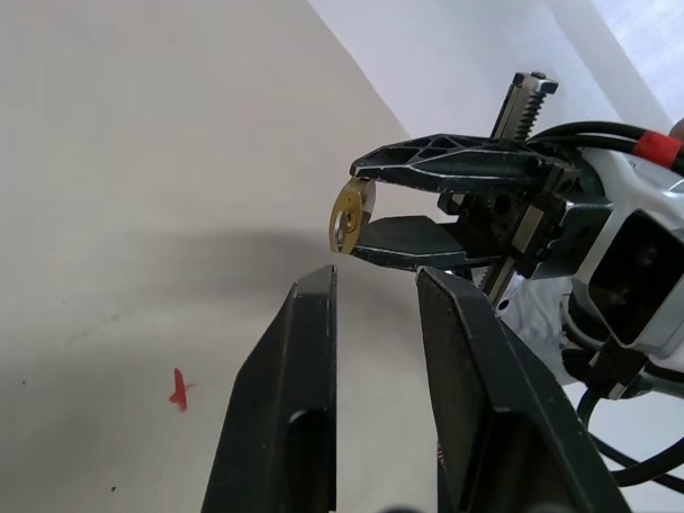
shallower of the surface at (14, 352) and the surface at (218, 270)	The surface at (14, 352).
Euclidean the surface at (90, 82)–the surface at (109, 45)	3.7 centimeters.
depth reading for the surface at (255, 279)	22.8 centimeters.
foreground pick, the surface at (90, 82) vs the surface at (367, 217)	The surface at (367, 217).
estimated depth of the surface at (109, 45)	22.4 centimeters.
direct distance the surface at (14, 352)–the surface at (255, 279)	11.4 centimeters.
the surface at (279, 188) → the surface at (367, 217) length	15.1 centimeters.
